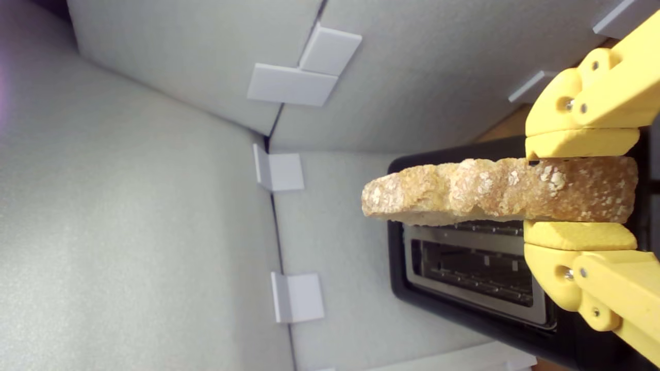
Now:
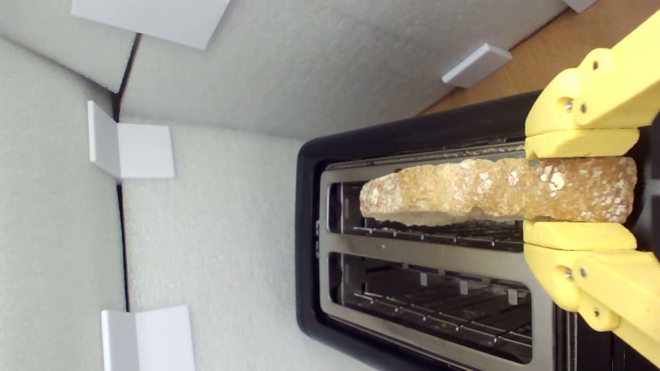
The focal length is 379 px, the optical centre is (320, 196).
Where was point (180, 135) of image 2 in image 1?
[306, 159]
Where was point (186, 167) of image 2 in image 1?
[311, 181]
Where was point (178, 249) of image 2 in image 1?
[309, 237]
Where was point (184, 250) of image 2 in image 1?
[312, 237]
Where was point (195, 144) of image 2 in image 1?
[316, 164]
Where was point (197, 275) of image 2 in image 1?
[321, 254]
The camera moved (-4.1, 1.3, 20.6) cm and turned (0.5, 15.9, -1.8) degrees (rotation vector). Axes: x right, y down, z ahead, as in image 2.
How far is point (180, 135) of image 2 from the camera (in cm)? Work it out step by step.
Same point in image 1: (306, 159)
Lens distortion: small
Without the rotation = (306, 159) rotated by (-0.5, -15.9, 1.8) degrees = (198, 158)
Shift in y = 158 - 135 = 23 px
Pixels from centre = 158 - 196 = -38 px
Depth = (focal length * move down - pixels from centre * move ahead) / shift = (379 * 1.3 - (-38) * 20.6) / 23 = (492.7 - (-782.8)) / 23 = 1275.5 / 23 = 55.5 cm
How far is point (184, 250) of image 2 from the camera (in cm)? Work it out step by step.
Same point in image 1: (312, 237)
Lens distortion: small
Without the rotation = (312, 237) rotated by (-0.5, -15.9, 1.8) degrees = (202, 240)
Shift in x = 202 - 184 = 18 px
Pixels from centre = 202 - 320 = -118 px
Depth = (focal length * move right - pixels from centre * move ahead) / shift = (379 * (-4.1) - (-118) * 20.6) / 18 = (-1553.9 - (-2430.8)) / 18 = 876.9 / 18 = 48.7 cm
